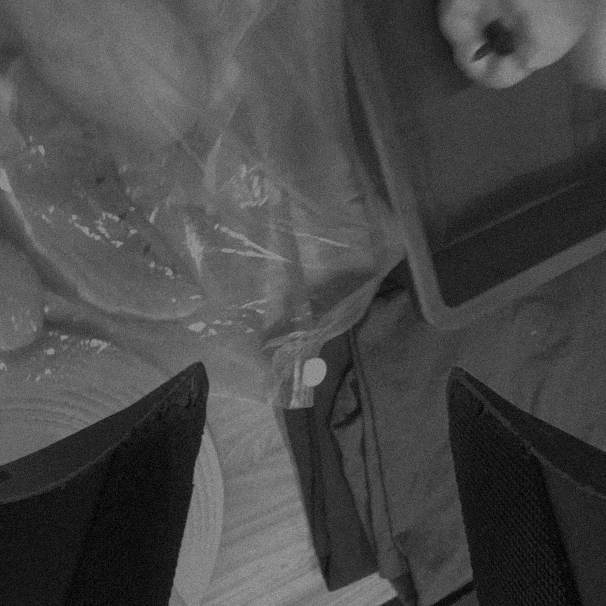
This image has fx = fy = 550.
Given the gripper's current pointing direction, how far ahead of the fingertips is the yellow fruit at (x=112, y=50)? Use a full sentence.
In the gripper's forward direction, the gap from the tips to the yellow fruit at (x=112, y=50) measures 13.9 centimeters.
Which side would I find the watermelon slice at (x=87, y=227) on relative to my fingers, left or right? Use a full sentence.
To bring the tool in line with the watermelon slice at (x=87, y=227), nudge it left.
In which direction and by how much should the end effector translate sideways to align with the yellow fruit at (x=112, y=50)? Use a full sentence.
Laterally, the yellow fruit at (x=112, y=50) lies away from the gripper tips by 8.8 centimeters to the left.
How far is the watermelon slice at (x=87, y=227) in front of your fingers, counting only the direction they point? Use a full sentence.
For the fingertips to be even with the watermelon slice at (x=87, y=227), the arm must advance 10.4 centimeters.
